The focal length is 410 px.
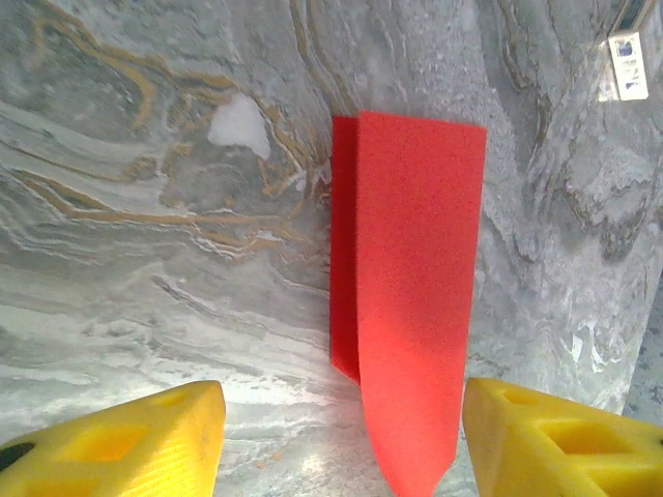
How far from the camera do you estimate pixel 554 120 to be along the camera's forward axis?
258 millimetres

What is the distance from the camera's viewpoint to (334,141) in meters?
0.15

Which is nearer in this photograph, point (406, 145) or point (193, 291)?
point (193, 291)

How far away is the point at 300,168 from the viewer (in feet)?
0.48

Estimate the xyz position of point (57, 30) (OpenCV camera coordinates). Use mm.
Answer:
(-66, -52, 96)

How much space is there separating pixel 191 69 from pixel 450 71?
0.396 feet

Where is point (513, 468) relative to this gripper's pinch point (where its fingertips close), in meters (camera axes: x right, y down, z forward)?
(0.029, 0.003, -0.024)

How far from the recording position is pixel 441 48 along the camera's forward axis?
0.589 feet

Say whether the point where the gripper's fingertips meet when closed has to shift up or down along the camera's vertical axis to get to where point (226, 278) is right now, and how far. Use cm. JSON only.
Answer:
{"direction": "up", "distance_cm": 2.5}

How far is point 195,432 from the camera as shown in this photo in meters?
0.08

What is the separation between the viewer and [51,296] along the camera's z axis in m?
0.10

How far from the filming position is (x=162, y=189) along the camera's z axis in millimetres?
117

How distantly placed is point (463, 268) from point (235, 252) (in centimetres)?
11.8

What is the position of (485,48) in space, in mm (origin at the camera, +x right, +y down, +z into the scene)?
(73, -99, 199)

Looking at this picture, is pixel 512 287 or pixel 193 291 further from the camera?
pixel 512 287

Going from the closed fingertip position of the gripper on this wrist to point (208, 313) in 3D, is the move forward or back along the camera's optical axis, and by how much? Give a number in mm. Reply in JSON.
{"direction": "forward", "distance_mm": 41}

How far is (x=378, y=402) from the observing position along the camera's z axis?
0.583 feet

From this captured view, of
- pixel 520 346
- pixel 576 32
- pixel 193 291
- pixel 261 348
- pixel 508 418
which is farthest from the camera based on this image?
pixel 520 346

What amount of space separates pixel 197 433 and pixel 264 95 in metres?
0.10

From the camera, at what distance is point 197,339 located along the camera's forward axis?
13.3cm

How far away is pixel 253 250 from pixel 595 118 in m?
0.28

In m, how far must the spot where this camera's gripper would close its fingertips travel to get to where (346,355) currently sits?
0.08

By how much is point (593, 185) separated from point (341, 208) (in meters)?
0.26

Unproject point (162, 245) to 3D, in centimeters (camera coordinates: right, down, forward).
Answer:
(-5.2, -0.1, 12.0)

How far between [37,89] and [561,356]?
38.7cm

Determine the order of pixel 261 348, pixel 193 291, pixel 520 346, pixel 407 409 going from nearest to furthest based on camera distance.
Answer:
pixel 193 291
pixel 261 348
pixel 407 409
pixel 520 346
